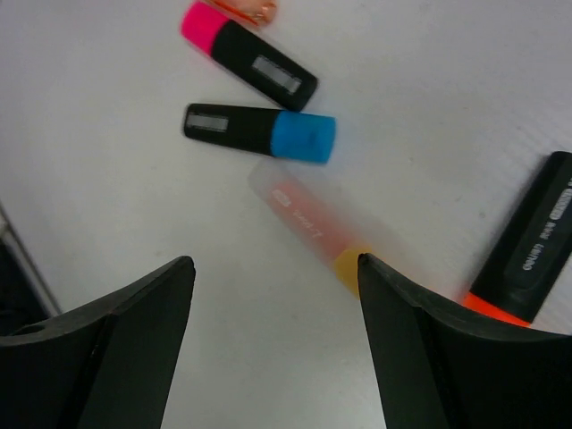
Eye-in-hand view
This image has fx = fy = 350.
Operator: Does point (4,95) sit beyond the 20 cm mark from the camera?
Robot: Yes
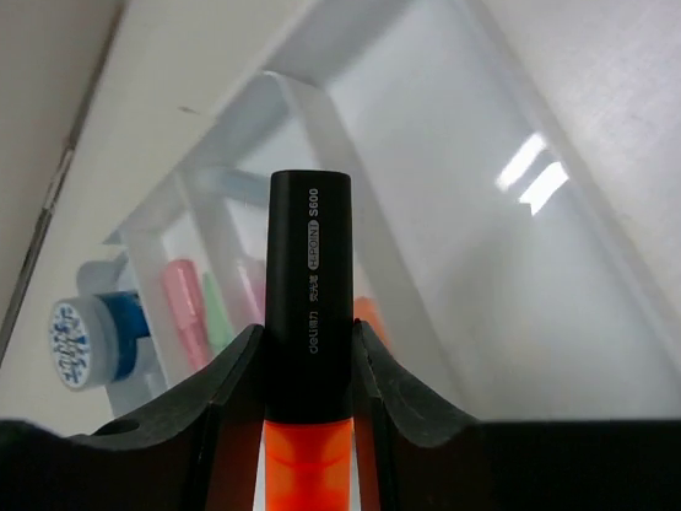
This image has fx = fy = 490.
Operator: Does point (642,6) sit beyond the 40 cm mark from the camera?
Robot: No
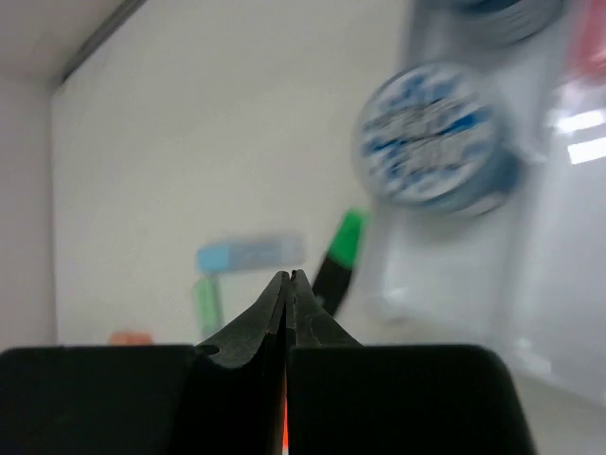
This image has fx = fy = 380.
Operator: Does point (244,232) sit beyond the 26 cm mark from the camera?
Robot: Yes
